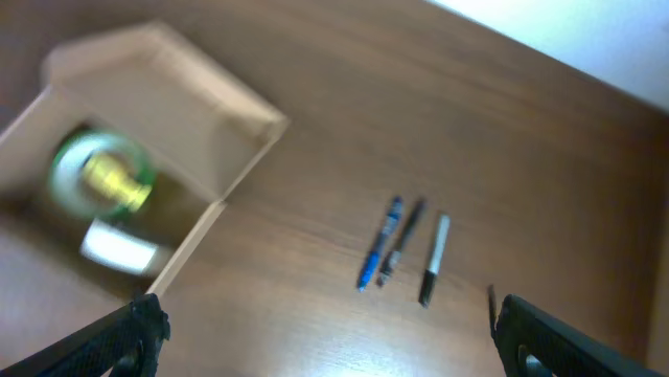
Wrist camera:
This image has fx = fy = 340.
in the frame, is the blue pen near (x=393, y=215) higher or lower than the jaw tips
higher
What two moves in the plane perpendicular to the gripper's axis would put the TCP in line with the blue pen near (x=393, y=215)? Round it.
9 cm right, then 17 cm down
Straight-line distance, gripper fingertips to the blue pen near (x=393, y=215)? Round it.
41 cm
